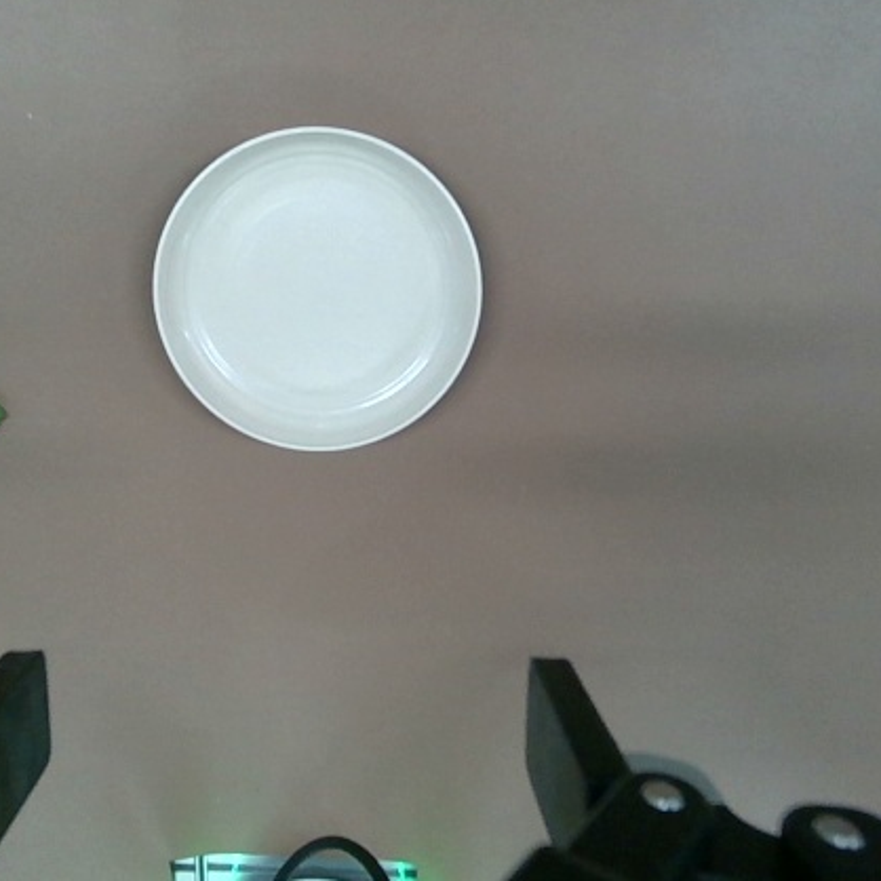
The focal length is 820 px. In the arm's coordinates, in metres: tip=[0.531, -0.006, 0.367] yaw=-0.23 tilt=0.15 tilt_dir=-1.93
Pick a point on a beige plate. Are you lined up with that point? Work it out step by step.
Beige plate: pixel (317, 287)
Where the gripper would land: (337, 320)
Offset right in the picture ~ -0.012 m
Offset up in the picture ~ 0.021 m
Picture right, in the arm's axes = (cos(yaw), sin(yaw)) = (cos(-0.23), sin(-0.23)) = (0.974, -0.228)
Picture up, in the arm's axes = (-sin(yaw), cos(yaw)) = (0.228, 0.974)
Move = offset right * picture right + offset up * picture up = -0.012 * (0.974, -0.228) + 0.021 * (0.228, 0.974) = (-0.007, 0.023) m
Target = tip + move = (0.531, -0.006) + (-0.007, 0.023) = (0.524, 0.017) m
Length of the move = sqrt((-0.007)**2 + 0.023**2) = 0.024 m
Lined up (within 0.02 m)? 0.024 >= 0.02, so no
